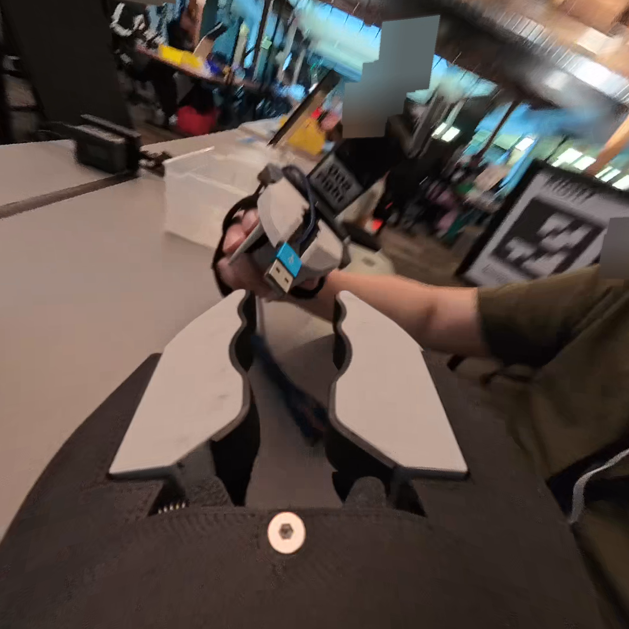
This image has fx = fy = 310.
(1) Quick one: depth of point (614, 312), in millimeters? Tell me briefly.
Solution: In this image, the depth of point (614, 312) is roughly 340 millimeters.
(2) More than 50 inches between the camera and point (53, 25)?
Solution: No
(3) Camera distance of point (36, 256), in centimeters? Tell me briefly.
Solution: Point (36, 256) sits 32.6 centimeters from the camera.
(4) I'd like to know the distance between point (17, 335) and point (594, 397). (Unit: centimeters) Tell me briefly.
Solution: The 3D distance between point (17, 335) and point (594, 397) comes to 54.3 centimeters.
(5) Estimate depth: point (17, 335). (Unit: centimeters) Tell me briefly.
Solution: From where the picture was taken, point (17, 335) is about 24.5 centimeters away.
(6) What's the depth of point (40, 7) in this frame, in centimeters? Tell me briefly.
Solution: Looking through the camera, point (40, 7) is about 66.1 centimeters away.
